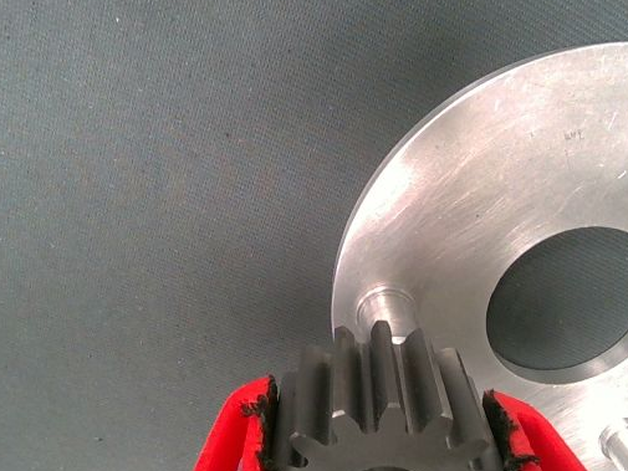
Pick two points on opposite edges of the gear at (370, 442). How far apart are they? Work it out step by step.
True span ≈ 3.5 cm
Opposite edges: (275, 446), (492, 439)
Span in pixels = √((492 - 275)² + (446 - 439)²) = 217 px
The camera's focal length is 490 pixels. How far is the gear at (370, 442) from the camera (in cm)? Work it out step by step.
Distance from the camera = focal length · true span / span in pixels = 490 · 3.5 / 217 = 7.9 cm
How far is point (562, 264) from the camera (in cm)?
13.7
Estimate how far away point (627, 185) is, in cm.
12.1
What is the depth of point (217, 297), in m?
0.138
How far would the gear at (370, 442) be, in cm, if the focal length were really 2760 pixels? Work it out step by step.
Distance from the camera = focal length · true span / span in pixels = 2760 · 3.5 / 217 = 44.5 cm
